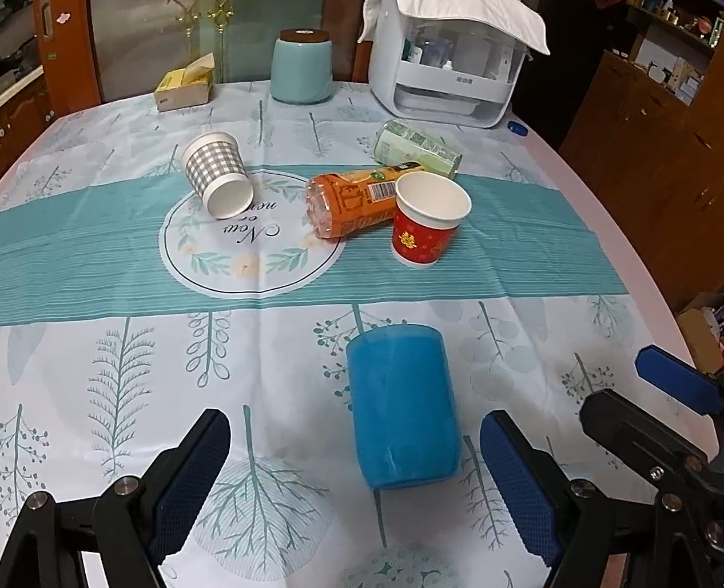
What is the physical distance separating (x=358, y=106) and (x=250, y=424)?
0.571m

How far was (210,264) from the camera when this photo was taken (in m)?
0.312

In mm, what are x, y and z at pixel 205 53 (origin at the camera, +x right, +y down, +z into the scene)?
(-329, -532, 576)

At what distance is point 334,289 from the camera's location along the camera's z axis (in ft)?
1.036

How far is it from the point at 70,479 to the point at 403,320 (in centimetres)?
31.2

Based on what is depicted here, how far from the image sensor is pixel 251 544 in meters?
0.177

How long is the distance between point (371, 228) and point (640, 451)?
1.081 ft

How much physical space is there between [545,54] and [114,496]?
0.727 metres

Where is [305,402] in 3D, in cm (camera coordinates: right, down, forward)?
(-4.1, 7.9, 24.7)

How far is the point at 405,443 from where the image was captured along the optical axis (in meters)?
0.191

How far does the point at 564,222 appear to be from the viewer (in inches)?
18.41

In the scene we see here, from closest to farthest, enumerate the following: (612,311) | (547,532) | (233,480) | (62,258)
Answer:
(547,532), (233,480), (62,258), (612,311)

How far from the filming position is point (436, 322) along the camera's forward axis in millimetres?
312

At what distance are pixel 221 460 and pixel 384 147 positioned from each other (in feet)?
1.342

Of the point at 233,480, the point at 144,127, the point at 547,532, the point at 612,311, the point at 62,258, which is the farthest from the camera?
the point at 144,127

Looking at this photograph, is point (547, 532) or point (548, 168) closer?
point (547, 532)

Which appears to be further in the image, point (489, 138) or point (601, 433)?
point (489, 138)

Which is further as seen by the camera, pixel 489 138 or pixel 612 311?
pixel 489 138

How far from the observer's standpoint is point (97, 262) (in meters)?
0.291

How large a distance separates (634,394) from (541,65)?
7.103 feet

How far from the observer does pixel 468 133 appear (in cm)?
59.2

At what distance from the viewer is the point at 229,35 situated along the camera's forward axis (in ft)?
1.848

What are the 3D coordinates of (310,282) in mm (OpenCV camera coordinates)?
(-47, -11, 316)
